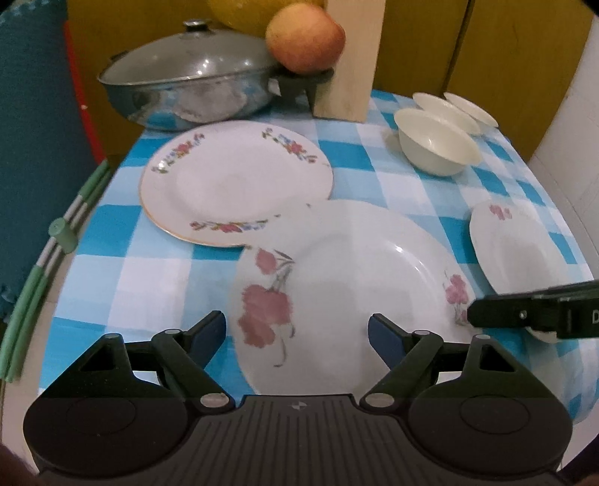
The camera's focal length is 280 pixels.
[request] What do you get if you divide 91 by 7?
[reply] 13
[request] The blue checked cloth near (131, 276) or the gold-rimmed floral plate near (235, 179): which one is nearer the camera?
[reply] The blue checked cloth
[request] Which is nearer to us in this shot, the apple near (305, 37) or pixel (459, 62)?
[reply] The apple near (305, 37)
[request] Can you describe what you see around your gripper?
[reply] Several white plates, some with floral decoration, and a few pale bowls sit on a table with a checked cloth. A lidded metal pan, a reddish fruit and an upright piece of wood are at the back. My black gripper is open at the bottom of the view.
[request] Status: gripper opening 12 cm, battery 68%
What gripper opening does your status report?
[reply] The reported gripper opening is 12 cm.
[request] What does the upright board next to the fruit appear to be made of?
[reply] Light-coloured wood
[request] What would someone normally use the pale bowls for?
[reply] They are normally used for holding or serving food.
[request] I'd like the distance from the camera to the lidded steel pan near (187, 93).
[reply] Approx. 8.8 inches
[request] So how far away from us is the wooden block near (347, 60) in this picture?
[reply] Approx. 11.0 inches
